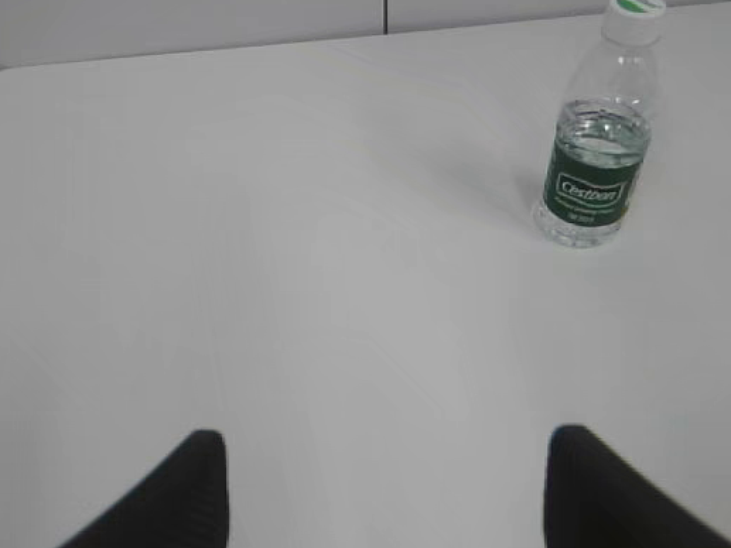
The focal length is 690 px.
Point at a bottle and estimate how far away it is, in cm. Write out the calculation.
Location: (603, 134)
Opposite edges: (561, 106), (649, 132)
Span in the image = √((649 - 561)² + (132 - 106)²) = 92 px
Actual span ≈ 5.8 cm
Distance from the camera = focal length · actual span / span in the image = 690 · 5.8 / 92 = 43.5 cm
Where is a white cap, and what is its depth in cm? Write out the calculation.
Location: (634, 14)
Opposite edges: (605, 12), (659, 24)
Span in the image = √((659 - 605)² + (24 - 12)²) = 55 px
Actual span ≈ 3.2 cm
Distance from the camera = focal length · actual span / span in the image = 690 · 3.2 / 55 = 40.1 cm
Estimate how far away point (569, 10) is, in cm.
73.0
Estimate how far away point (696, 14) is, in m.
0.724
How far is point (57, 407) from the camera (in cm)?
43.2
